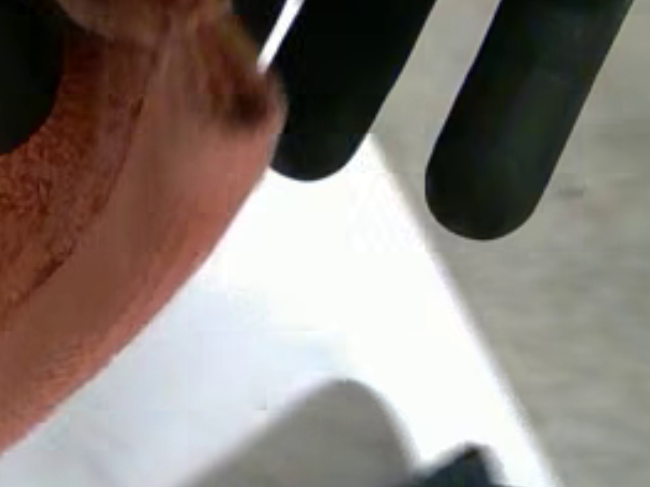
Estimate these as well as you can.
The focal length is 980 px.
**Could you estimate how far the spot at pixel [164, 379] is from the camera?**
About 0.46 meters

**In terms of depth, which comes first from the camera: the spot at pixel [347, 443] or the spot at pixel [386, 255]?**
The spot at pixel [347, 443]

**Determine the distance from the spot at pixel [386, 255] to the spot at pixel [347, 443].**
About 0.23 meters

